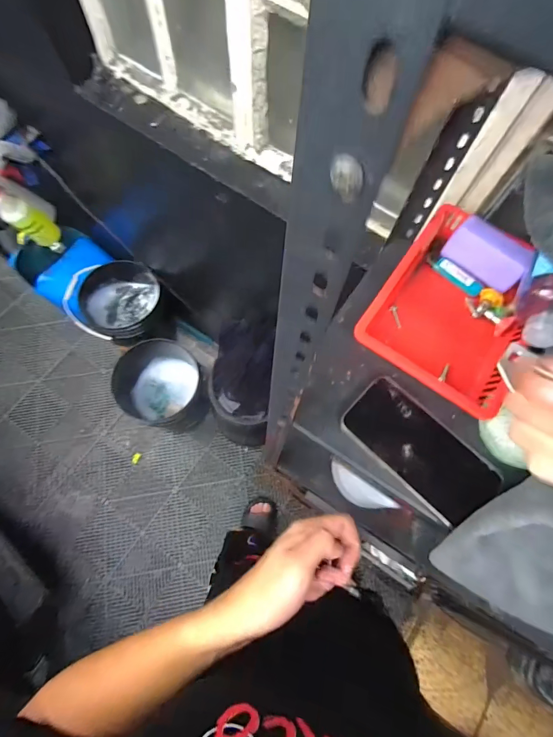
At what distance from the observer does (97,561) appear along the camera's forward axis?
138.2cm

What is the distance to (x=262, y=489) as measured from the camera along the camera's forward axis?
4.803 feet

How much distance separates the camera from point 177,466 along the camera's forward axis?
1.518 m

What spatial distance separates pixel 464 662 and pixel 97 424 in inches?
68.22

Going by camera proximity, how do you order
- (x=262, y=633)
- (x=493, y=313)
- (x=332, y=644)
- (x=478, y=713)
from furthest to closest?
1. (x=478, y=713)
2. (x=332, y=644)
3. (x=493, y=313)
4. (x=262, y=633)

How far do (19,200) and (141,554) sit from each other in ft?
4.310

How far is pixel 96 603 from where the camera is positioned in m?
1.333

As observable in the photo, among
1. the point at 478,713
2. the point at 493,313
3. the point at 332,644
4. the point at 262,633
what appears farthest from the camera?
the point at 478,713

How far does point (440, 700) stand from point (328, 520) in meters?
1.505

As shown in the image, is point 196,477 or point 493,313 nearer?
point 493,313

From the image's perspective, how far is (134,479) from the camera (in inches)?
58.86

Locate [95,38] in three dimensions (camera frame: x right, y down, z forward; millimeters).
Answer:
(-340, -618, 664)

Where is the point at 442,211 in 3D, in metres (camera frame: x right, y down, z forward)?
(0.213, -0.201, 0.454)

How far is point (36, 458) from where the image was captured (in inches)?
59.84

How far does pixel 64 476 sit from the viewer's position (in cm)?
151.3

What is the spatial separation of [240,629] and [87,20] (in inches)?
37.71

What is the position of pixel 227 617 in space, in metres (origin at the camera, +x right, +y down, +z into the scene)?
(-0.040, 0.205, 0.291)

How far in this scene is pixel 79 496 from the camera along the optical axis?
1496 mm

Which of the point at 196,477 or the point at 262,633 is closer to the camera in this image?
the point at 262,633

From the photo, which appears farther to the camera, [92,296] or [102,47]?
[92,296]

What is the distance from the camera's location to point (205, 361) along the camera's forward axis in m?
1.710

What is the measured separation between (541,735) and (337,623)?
4.402ft

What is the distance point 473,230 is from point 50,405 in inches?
70.24
